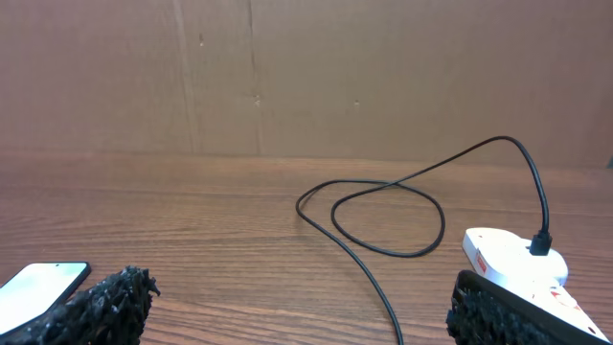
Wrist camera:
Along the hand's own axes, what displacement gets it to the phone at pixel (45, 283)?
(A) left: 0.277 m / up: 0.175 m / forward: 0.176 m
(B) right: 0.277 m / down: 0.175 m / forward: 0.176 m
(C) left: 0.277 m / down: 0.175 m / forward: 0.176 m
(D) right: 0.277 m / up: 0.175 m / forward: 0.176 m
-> C
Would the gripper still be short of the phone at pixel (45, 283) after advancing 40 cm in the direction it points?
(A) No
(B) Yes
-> A
